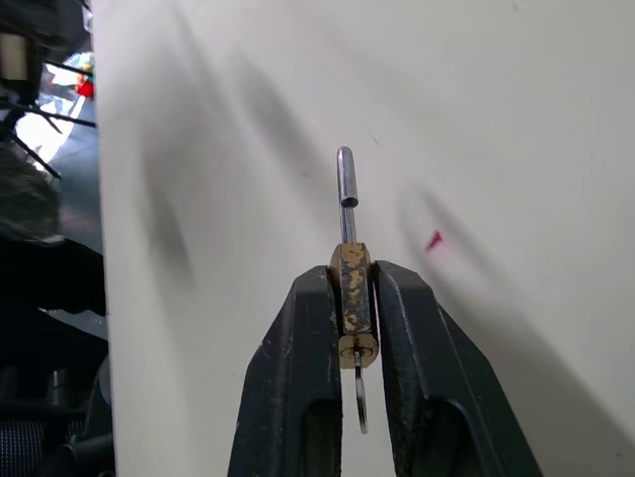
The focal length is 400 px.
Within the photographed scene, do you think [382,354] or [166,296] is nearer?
[382,354]

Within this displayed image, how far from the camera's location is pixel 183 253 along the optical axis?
0.603 ft

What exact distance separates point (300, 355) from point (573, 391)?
2.57 inches

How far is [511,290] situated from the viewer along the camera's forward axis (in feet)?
0.331

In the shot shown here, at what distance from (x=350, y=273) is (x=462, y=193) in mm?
49

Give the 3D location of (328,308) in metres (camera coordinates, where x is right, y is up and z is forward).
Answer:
(0.002, -0.013, 0.075)

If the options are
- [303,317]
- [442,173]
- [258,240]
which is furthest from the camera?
[258,240]

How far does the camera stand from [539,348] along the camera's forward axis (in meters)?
0.093

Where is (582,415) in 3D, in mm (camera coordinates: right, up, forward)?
(57, -38, 86)

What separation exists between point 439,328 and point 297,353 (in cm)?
2.5

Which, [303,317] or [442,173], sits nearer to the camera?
[303,317]

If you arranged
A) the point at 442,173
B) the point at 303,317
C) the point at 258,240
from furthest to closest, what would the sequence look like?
1. the point at 258,240
2. the point at 442,173
3. the point at 303,317

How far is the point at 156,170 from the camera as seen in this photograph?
8.79 inches

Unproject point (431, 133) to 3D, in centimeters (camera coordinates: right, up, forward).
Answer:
(3.7, 3.4, 12.9)

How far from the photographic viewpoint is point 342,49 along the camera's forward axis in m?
0.171

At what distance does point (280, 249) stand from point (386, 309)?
0.249 ft

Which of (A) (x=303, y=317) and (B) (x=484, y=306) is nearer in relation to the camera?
(A) (x=303, y=317)

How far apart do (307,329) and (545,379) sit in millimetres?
61

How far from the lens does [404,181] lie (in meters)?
0.130

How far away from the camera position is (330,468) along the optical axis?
0.063 m

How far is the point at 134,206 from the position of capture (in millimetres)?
222

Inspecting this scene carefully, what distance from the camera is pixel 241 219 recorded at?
0.553ft
